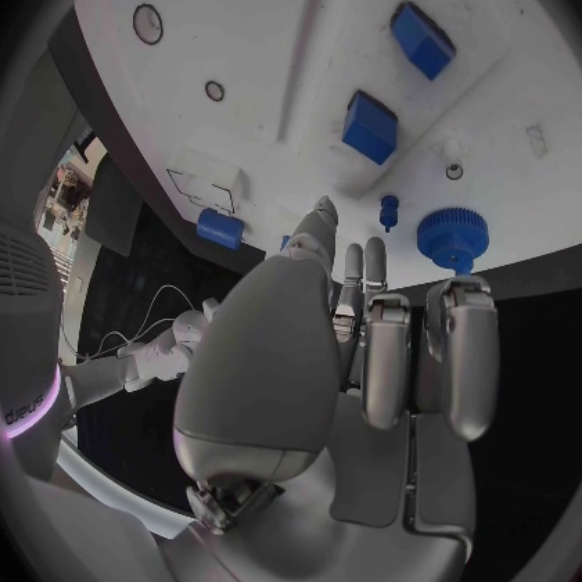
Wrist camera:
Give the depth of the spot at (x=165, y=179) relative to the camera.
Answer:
19.0 cm.
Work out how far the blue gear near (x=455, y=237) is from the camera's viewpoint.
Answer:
9.7 cm.
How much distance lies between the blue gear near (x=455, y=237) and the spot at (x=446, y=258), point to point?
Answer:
1.9 cm.
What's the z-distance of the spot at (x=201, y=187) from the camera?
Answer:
14.9 cm.
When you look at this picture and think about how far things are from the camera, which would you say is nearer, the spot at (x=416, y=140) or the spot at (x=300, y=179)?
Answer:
The spot at (x=416, y=140).
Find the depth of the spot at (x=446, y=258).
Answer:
11.2 cm.
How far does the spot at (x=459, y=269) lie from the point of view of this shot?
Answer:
11.5 cm.
